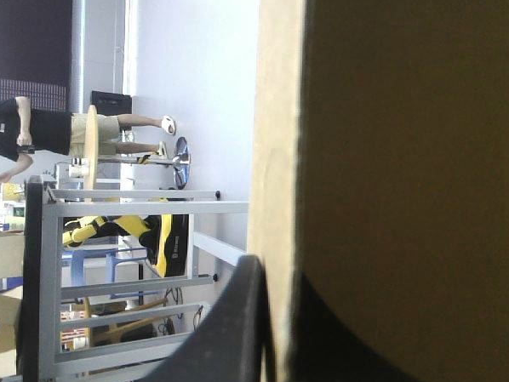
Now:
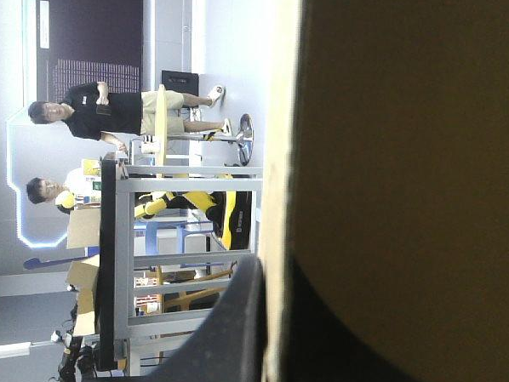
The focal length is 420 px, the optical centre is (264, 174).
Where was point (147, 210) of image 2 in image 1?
[74, 237]
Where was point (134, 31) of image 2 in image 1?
[61, 50]
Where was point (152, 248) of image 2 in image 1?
[79, 278]
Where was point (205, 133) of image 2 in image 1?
[139, 156]
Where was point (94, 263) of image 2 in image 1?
[15, 295]
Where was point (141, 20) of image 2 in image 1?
[70, 39]
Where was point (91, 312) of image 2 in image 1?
[12, 350]
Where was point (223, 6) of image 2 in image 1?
[157, 29]
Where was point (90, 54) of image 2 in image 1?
[12, 72]
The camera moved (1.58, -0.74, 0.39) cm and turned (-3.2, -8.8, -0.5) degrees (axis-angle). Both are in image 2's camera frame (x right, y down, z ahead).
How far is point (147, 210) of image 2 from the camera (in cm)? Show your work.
Match in image 1: (74, 237)
Lens distortion: small
Corrected for the turn = (74, 237) rotated by (3.2, 8.8, 0.5) degrees = (148, 209)
Shift in x = 148 - 147 = 1 px, too small to triangulate
Depth by eye ≈ 329.9 cm
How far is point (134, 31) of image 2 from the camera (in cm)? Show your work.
Match in image 1: (61, 50)
Lens distortion: small
Corrected for the turn = (61, 50) rotated by (3.2, 8.8, 0.5) degrees = (134, 31)
Shift in x = 134 - 134 = 0 px, too small to triangulate
Depth by eye ≈ 476.4 cm
